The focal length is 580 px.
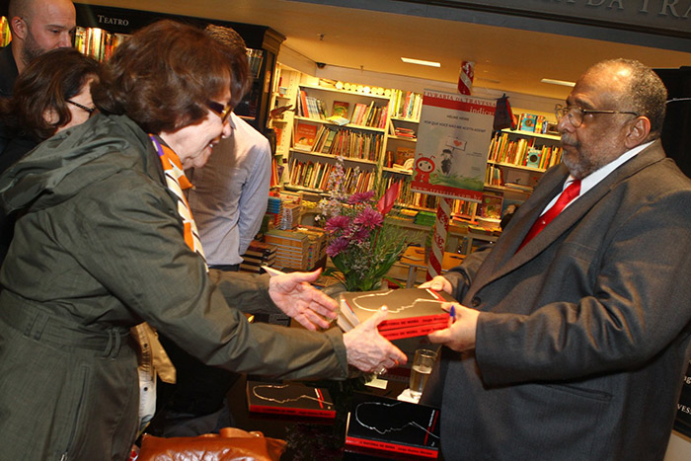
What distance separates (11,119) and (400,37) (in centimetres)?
364

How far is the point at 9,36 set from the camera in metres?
5.63

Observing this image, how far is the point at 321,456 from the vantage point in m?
1.69

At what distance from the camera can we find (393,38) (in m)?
5.22

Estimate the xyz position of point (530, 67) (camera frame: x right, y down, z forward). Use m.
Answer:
(1.85, -1.63, 5.80)

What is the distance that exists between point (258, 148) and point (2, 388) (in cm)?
230

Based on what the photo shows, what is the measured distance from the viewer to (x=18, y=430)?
1261 millimetres

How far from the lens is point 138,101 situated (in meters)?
1.32

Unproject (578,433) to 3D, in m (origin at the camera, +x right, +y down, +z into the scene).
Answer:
(0.63, 0.55, 1.57)

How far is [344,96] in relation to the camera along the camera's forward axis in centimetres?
873

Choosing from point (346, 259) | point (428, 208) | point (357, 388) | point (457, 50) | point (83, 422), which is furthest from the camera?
point (428, 208)

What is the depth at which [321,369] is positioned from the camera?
4.78 ft

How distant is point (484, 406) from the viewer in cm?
173

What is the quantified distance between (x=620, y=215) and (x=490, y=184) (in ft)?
23.7

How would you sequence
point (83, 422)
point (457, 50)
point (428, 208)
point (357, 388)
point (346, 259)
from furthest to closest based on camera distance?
point (428, 208) > point (457, 50) > point (346, 259) > point (357, 388) > point (83, 422)

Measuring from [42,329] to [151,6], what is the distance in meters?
5.08

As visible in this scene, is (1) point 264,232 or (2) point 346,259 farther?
(1) point 264,232

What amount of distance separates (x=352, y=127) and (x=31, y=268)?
7512 millimetres

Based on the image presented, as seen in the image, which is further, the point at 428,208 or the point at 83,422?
the point at 428,208

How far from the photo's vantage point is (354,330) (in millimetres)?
1557

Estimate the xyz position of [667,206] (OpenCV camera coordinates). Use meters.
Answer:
(0.83, -0.06, 1.49)

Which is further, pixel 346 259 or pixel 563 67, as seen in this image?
pixel 563 67

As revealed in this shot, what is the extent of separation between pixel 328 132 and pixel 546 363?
7334mm
